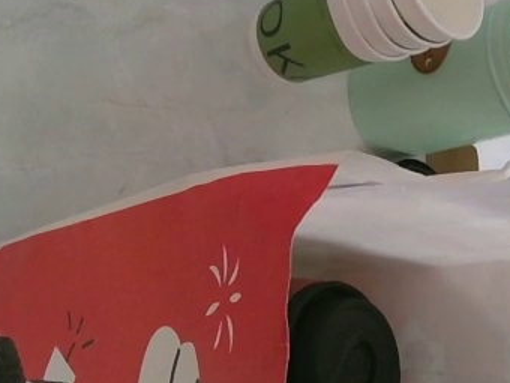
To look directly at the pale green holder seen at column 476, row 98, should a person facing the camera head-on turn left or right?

left

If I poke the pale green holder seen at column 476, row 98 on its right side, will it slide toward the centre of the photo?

yes

